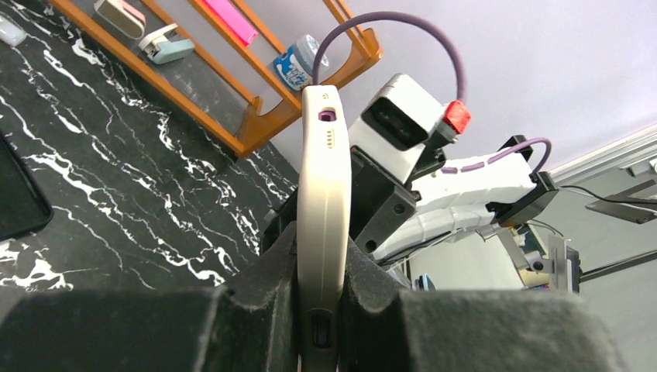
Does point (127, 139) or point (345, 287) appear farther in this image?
point (127, 139)

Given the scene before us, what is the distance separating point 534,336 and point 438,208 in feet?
1.504

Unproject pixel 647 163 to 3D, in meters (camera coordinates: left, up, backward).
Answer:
(-0.679, 0.055, -0.692)

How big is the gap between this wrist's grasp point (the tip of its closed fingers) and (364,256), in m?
0.050

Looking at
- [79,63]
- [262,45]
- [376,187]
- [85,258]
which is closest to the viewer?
[376,187]

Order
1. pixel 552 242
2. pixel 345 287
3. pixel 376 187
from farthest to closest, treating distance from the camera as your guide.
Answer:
pixel 552 242 > pixel 376 187 > pixel 345 287

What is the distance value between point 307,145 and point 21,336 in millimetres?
67

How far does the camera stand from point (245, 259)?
508 mm

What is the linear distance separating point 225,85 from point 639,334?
2833mm

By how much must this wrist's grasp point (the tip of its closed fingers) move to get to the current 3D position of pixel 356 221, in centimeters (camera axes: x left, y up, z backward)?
(-2.8, -0.6, -10.0)

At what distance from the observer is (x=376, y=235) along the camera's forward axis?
0.233 m

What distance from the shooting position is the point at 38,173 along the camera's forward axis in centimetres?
32.7

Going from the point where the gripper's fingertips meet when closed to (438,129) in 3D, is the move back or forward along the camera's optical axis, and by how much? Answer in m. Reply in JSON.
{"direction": "forward", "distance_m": 0.068}

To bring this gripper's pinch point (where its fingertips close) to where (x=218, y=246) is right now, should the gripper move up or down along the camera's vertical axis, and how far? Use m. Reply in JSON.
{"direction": "down", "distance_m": 0.063}

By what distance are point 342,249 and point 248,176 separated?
0.550 metres

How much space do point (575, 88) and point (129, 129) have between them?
0.798 meters

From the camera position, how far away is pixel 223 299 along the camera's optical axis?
0.124 feet

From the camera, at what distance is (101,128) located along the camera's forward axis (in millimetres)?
409

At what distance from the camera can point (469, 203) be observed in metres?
0.478

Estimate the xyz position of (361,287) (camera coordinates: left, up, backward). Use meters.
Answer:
(-0.009, -0.023, -0.078)

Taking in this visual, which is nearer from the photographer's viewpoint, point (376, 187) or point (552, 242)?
point (376, 187)

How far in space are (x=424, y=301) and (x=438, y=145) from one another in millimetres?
210

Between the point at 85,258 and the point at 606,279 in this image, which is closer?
the point at 85,258

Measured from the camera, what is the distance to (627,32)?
59.3cm

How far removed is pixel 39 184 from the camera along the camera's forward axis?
0.325 meters

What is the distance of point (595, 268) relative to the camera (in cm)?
277.1

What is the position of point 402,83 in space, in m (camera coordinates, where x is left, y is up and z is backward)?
(-0.050, 0.066, -0.210)
